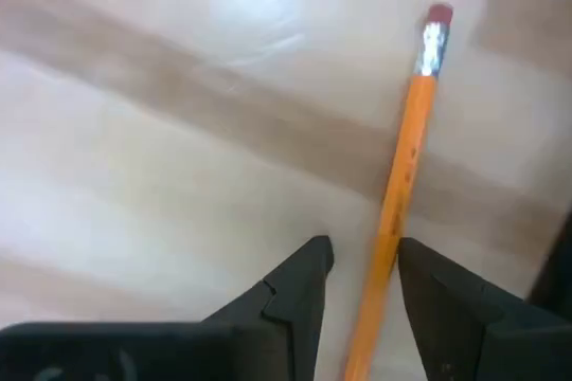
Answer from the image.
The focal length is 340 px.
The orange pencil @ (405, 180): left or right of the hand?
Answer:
Right
